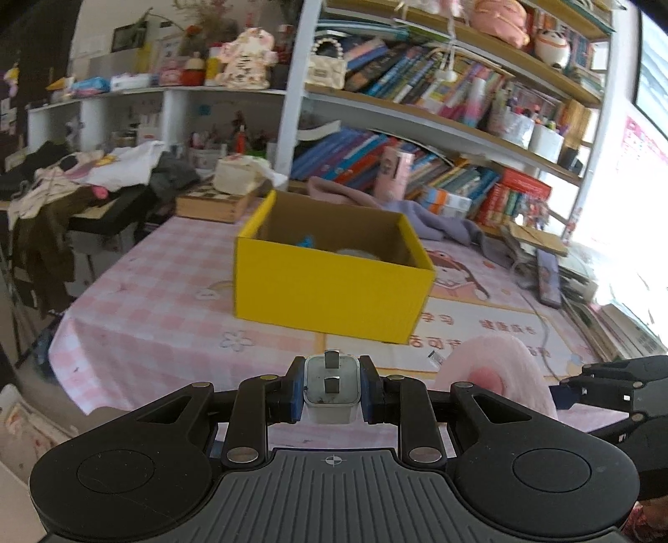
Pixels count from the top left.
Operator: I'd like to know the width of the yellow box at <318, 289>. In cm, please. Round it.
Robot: About 23 cm.
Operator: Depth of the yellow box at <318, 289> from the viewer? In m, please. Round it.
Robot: The camera is 0.36 m from the yellow box at <318, 289>.
